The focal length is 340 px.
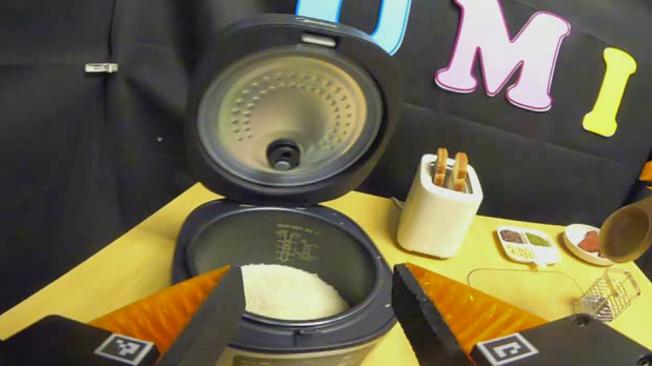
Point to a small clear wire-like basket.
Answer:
(607, 295)

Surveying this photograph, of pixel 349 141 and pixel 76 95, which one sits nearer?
pixel 349 141

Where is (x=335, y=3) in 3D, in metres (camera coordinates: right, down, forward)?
(0.027, -0.521, 0.752)

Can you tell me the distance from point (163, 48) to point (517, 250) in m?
1.086

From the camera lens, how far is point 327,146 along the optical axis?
40.7 centimetres

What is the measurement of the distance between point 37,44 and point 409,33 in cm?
95.3

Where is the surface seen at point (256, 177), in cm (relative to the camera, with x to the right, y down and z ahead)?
(-8.6, -0.7, 41.5)

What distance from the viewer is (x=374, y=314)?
0.997ft

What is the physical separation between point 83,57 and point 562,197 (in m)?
1.508

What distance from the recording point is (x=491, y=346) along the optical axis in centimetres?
8.0

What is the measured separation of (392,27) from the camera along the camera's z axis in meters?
0.776

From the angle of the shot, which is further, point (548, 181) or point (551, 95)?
point (548, 181)

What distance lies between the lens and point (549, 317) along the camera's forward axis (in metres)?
0.467

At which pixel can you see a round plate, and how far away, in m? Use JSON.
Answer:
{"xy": [584, 241], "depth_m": 0.706}

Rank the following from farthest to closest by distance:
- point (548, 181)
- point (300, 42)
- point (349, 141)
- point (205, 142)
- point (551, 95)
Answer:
point (548, 181) > point (551, 95) > point (349, 141) > point (205, 142) > point (300, 42)

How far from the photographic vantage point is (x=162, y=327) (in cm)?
9.9

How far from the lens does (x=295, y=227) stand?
44.4cm

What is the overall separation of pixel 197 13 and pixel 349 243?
78.4cm

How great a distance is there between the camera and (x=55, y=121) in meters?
0.645
